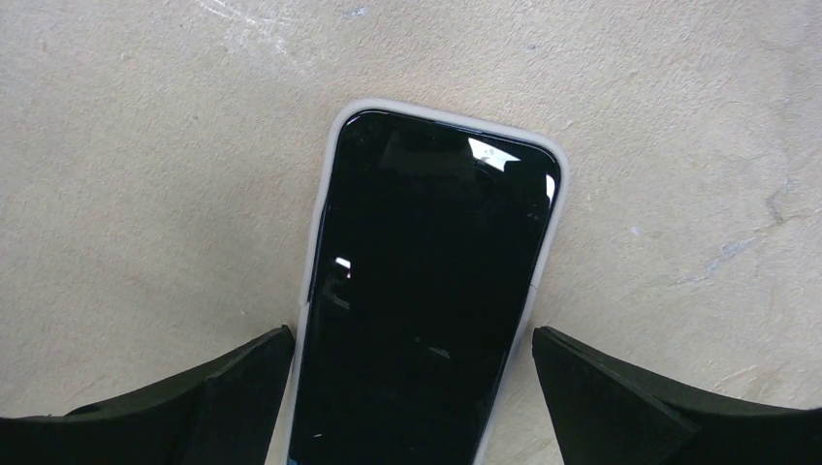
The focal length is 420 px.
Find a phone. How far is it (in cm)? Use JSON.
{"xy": [443, 184], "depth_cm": 13.4}
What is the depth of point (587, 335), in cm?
15.9
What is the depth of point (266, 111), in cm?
13.4
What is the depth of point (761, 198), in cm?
14.4
